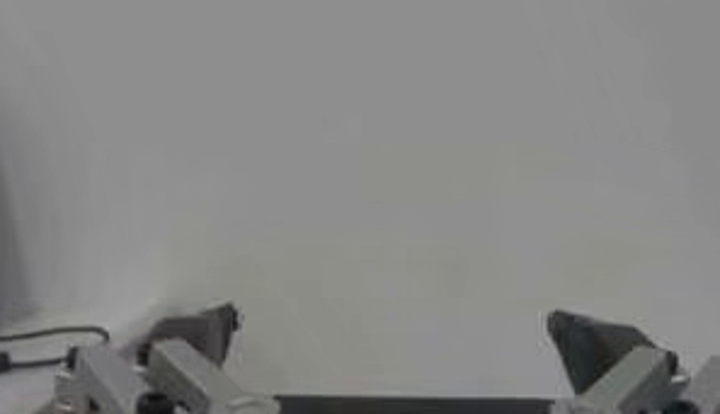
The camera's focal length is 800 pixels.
> I wonder if point (18, 245) is further away from the camera than point (558, 88). Reply YES or NO.
YES
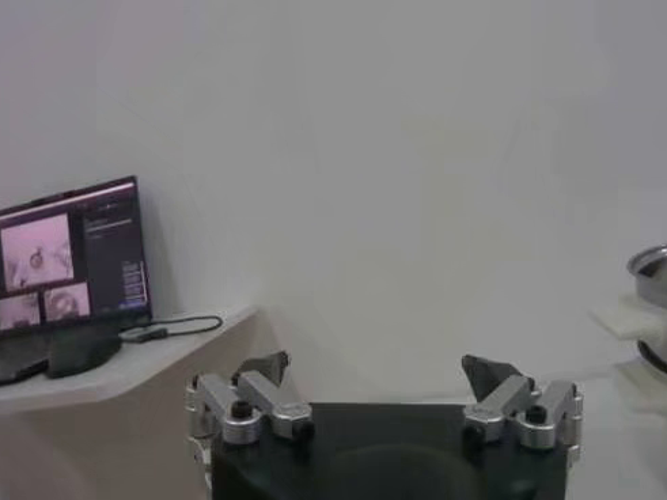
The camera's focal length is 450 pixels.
> I wonder if point (7, 50) is further away from the camera than point (501, 298). Reply YES or NO.
YES
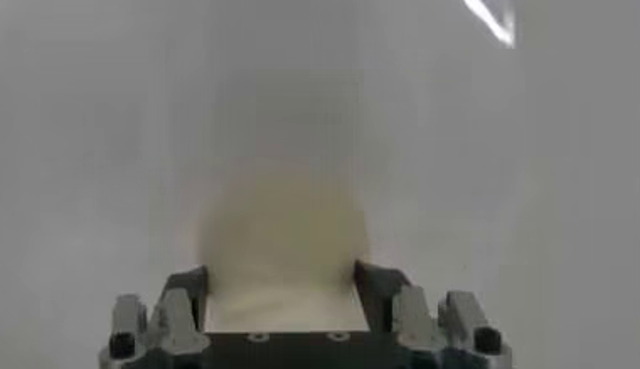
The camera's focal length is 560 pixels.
> I wonder if point (0, 248) is further away from the camera than point (243, 152). Reply YES or NO.
NO
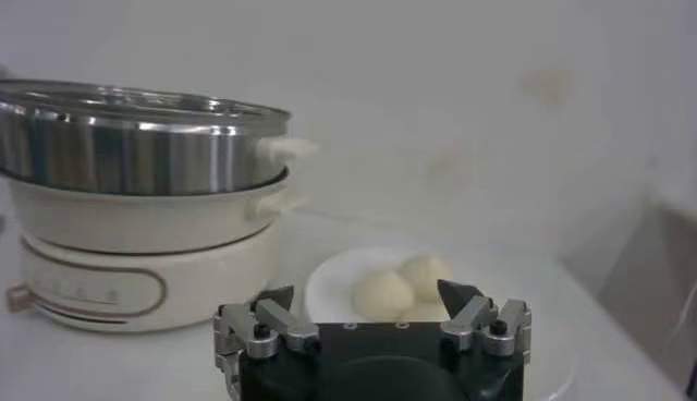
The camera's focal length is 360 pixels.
> I wonder if point (562, 279) is further away from the camera than point (108, 191). Reply YES or NO.
YES
